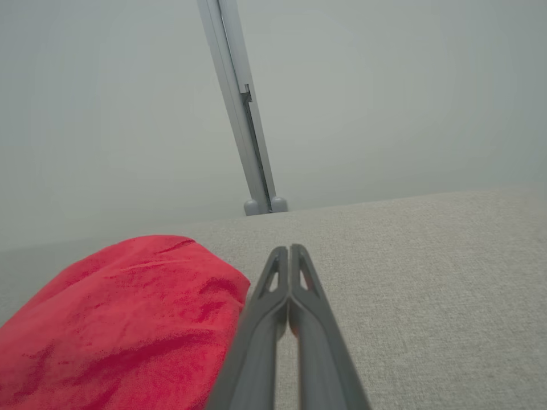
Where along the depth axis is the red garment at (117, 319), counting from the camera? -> Approximately 6.6 in.
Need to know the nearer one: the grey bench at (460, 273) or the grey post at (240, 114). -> The closer one is the grey bench.
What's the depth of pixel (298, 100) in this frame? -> Looks like 23.7 in.
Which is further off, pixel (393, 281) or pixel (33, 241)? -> Pixel (33, 241).
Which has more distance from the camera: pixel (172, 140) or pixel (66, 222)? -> Pixel (66, 222) is further.
